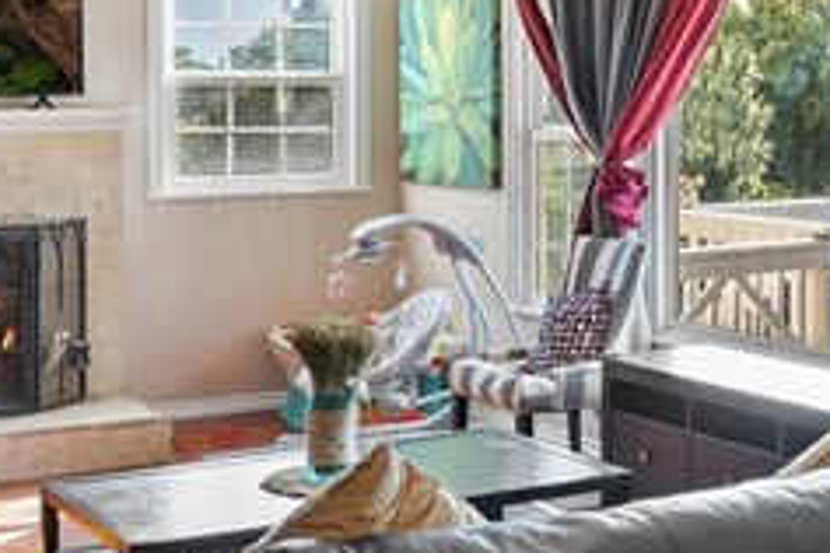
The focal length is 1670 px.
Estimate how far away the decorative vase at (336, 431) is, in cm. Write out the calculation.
Opposite edges: (333, 391), (333, 476)
Real size ≈ 21.4 cm
Size in the image = 476 − 391 = 85 px
Distance from the camera = focal length × real size / size in the image = 1670 × 21.4 / 85 = 420.4 cm
